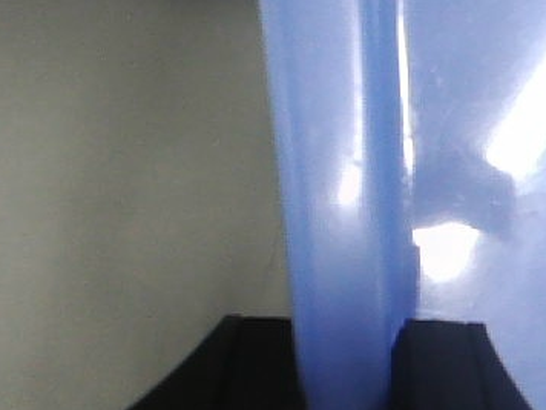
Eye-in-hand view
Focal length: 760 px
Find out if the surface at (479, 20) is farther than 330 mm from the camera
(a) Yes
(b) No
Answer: (b)
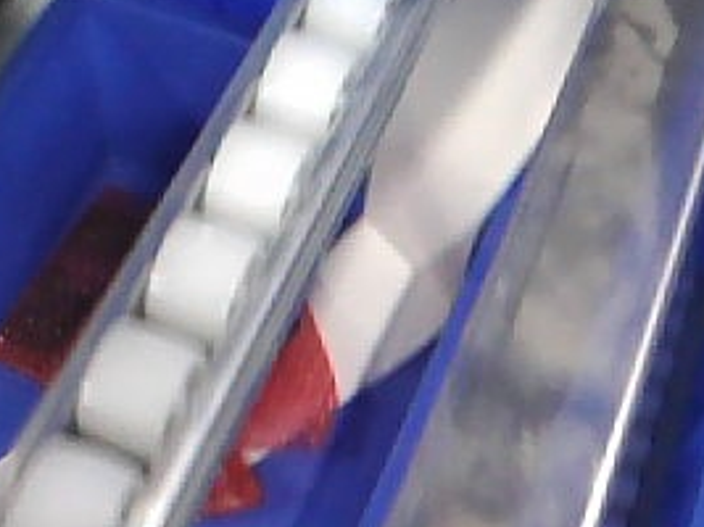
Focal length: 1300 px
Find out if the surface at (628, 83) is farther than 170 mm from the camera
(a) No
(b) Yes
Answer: (b)
